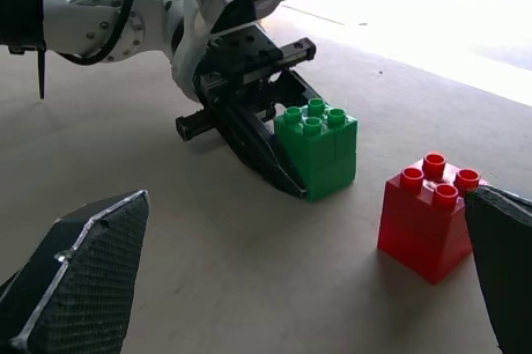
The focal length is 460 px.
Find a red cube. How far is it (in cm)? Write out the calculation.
Position in the image: (428, 213)
Edge pixels: (420, 275), (437, 152)
Size in pixels = √((437 − 420)² + (275 − 152)²) = 124 px
True size ≈ 5.2 cm
Depth = focal length × true size / size in pixels = 460 × 5.2 / 124 = 19.3 cm
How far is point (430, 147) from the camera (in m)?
0.273
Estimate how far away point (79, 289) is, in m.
0.068
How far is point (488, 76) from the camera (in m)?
0.355
